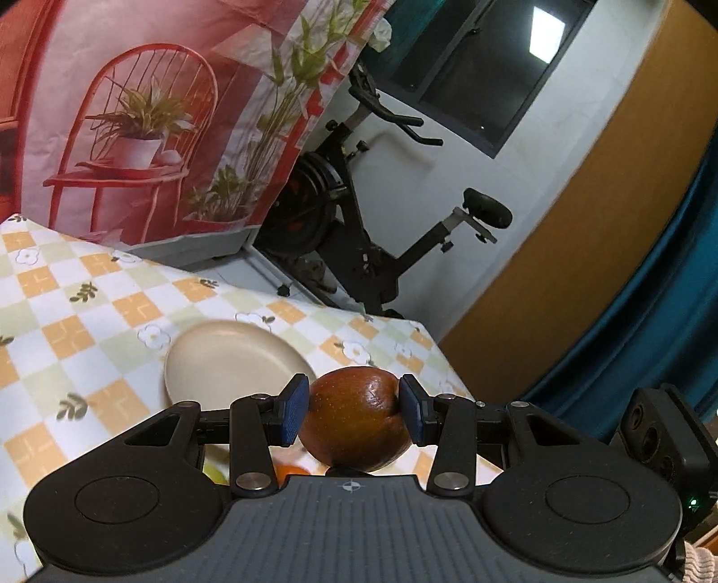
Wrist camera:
Q: Camera distance of the spot at (323, 190), in inches?
A: Around 53.2 inches.
Q: Along the viewing direction, how far away is the spot at (473, 436), in inches?
A: Around 3.1 inches.
Q: Figure out whether the spot at (334, 393) or the spot at (336, 122) is nearer the camera.
A: The spot at (334, 393).
Q: Give the depth of the spot at (612, 167) relative to the camera. (Unit: inches)
A: Around 25.3 inches.
Q: i need the depth for the spot at (554, 128)
(Unit: inches)
A: Around 45.7 inches.
Q: Does the gap between the lens and the spot at (419, 109) exceed 30 inches?
A: Yep.
